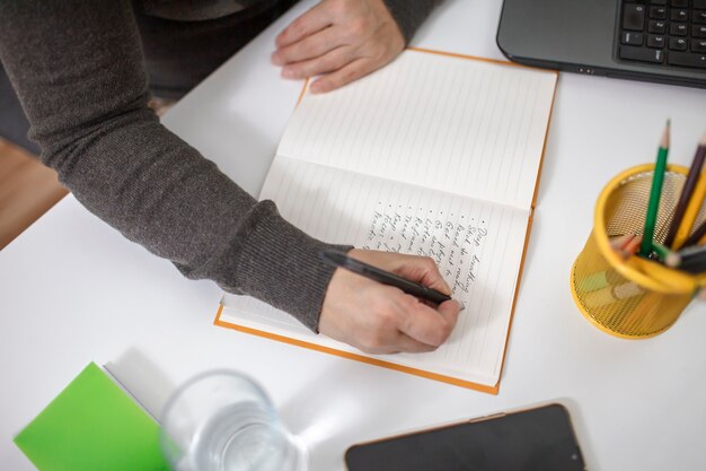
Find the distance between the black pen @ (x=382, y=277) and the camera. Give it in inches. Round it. 22
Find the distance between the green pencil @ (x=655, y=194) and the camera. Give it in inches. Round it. 21
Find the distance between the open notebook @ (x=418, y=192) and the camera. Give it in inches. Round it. 26
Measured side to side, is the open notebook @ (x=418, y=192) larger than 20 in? No.
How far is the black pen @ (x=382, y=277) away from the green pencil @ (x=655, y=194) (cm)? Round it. 19
